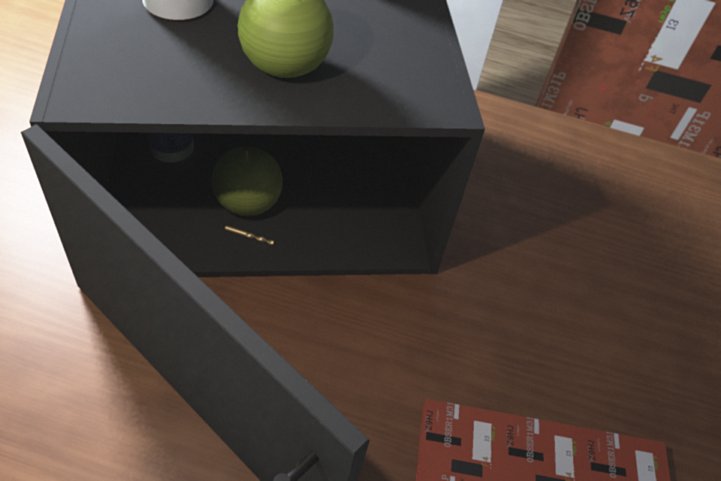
[request] hey which is further back, pixel (x=86, y=7) or pixel (x=716, y=242)
[reply] Pixel (x=716, y=242)
[request] How far from pixel (x=716, y=242) is pixel (x=336, y=86)?
[reply] 21.0 inches
[request] Compute the depth of pixel (x=331, y=175) in camera coordinates.
[reply] 32.9 inches
[request] what is distance of pixel (x=336, y=86) to the camera
[reply] 24.3 inches
